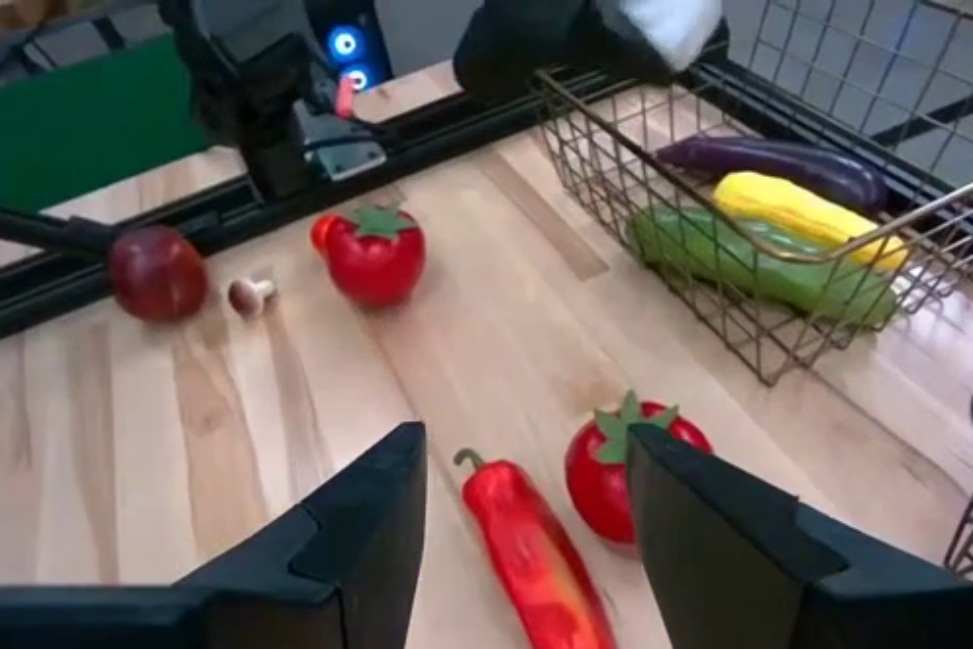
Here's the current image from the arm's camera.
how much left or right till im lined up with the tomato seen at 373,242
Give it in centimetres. Left by 8.1 cm
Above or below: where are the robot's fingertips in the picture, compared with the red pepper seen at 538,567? Above
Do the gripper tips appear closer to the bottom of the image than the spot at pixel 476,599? No
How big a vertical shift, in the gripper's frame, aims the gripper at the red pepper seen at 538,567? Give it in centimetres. Down by 13.4 cm
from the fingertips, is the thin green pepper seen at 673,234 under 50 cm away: Yes
